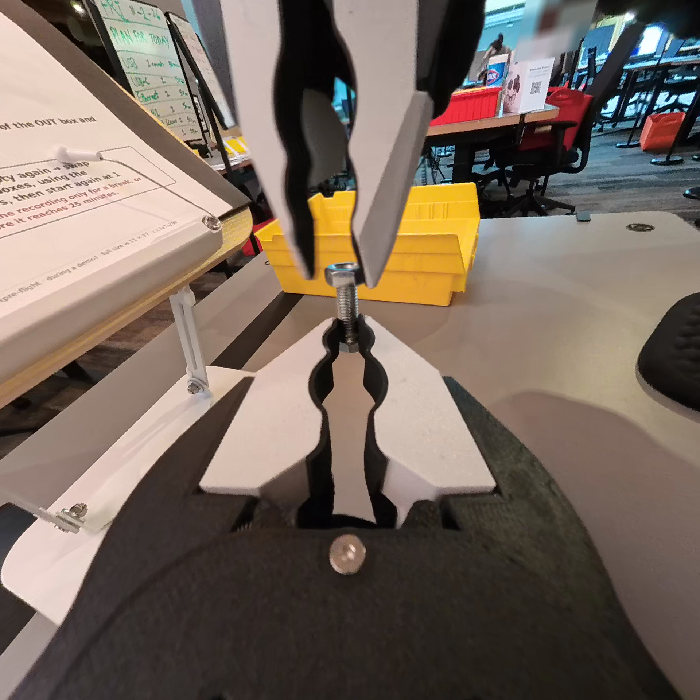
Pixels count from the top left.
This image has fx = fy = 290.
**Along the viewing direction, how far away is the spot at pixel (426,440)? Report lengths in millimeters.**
Maybe 73 mm.

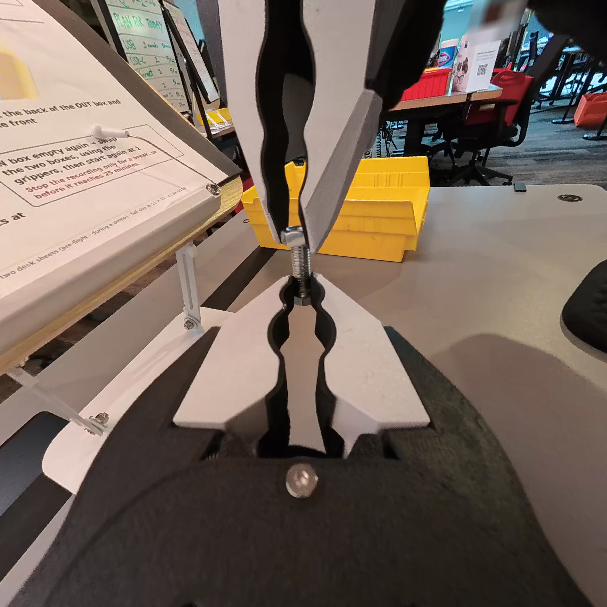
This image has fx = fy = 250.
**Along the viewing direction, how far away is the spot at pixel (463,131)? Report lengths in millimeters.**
Maybe 1843 mm.

